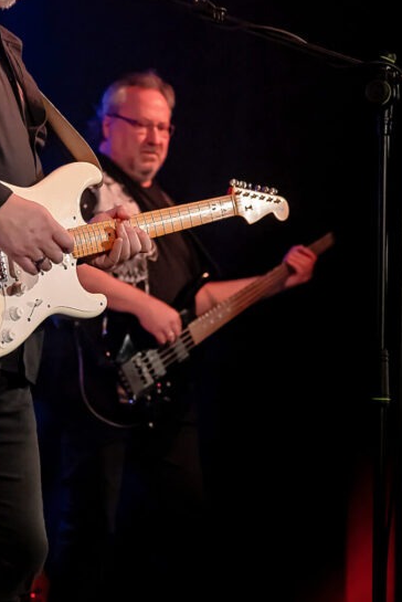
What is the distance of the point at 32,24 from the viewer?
530cm

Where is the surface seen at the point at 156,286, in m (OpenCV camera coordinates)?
(-0.18, -0.06, 4.16)

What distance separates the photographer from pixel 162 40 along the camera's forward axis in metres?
5.01

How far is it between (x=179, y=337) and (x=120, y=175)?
0.68 meters

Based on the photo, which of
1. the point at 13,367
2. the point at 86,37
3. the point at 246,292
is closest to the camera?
the point at 13,367

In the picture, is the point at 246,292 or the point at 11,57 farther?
the point at 246,292

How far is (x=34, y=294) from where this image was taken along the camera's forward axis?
2.46 metres

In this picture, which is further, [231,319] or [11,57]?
[231,319]

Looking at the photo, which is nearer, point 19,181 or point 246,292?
point 19,181

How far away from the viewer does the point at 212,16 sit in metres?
2.82

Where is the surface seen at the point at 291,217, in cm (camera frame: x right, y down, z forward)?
(39, -36, 469)

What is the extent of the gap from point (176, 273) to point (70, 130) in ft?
4.54

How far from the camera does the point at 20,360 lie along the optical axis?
2413 millimetres

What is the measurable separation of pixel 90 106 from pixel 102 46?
29cm

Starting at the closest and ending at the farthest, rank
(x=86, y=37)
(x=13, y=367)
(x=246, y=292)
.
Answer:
(x=13, y=367)
(x=246, y=292)
(x=86, y=37)

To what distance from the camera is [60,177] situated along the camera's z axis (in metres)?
2.64

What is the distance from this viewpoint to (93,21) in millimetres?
5155

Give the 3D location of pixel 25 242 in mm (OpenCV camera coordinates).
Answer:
(-370, -124, 2244)

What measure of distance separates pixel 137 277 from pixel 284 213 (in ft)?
2.11

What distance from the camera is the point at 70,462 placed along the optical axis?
393cm

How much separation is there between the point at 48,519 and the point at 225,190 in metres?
1.73

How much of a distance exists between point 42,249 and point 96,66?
3.07 metres

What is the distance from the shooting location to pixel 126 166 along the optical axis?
4257 mm
